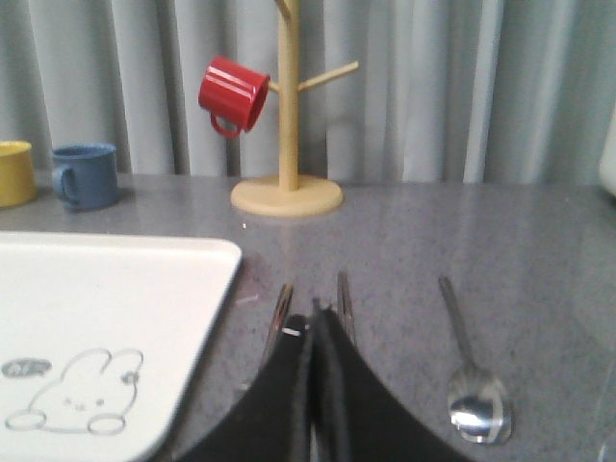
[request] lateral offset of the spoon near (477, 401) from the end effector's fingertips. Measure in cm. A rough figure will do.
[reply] It comes to 10cm to the right.
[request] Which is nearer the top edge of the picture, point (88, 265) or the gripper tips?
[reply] Point (88, 265) is closer to the top edge than the gripper tips.
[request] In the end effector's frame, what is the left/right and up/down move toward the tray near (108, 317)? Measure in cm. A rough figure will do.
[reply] Go 15cm to the left and 12cm down.
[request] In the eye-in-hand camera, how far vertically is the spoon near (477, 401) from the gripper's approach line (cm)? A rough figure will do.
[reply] Moving 13cm down aligns it.
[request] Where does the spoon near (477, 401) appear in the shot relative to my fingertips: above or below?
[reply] In the shot, the spoon near (477, 401) is below the fingertips.
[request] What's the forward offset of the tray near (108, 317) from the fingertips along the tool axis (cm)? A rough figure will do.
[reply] 21cm ahead.
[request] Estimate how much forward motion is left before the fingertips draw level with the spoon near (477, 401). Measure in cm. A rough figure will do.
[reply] 13cm.
